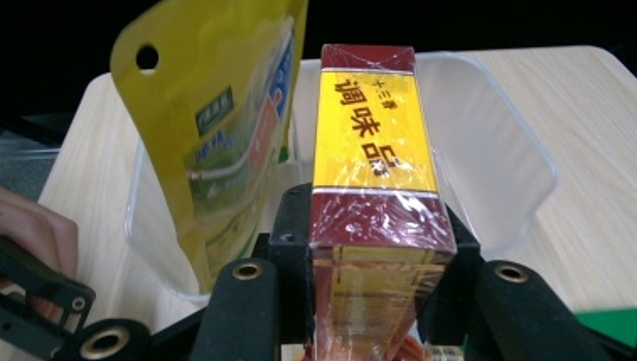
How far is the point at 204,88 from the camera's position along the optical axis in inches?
4.41

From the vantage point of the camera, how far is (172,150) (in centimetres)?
11.1

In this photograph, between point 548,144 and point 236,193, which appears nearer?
point 236,193

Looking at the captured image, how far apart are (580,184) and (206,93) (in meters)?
0.340

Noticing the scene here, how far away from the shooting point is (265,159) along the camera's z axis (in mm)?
192

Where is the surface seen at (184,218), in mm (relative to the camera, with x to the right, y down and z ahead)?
(-50, 14, 136)

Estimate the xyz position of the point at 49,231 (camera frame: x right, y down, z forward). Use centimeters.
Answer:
(-13.9, 2.7, 18.9)

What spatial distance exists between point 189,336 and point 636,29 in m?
1.391

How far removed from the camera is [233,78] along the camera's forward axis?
124 millimetres

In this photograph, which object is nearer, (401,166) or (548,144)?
(401,166)

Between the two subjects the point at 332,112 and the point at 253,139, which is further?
the point at 253,139

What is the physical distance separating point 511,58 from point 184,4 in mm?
448

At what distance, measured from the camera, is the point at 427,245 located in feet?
0.208

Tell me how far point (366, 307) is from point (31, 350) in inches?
6.58

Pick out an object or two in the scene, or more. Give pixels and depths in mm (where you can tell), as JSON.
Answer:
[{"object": "yellow spouted pouch", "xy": [218, 117], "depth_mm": 125}, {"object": "clear plastic bin", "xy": [503, 152]}]

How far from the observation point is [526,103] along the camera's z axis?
390 mm

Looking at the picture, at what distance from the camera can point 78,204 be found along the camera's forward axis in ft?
0.990

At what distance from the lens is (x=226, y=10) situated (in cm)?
10.9
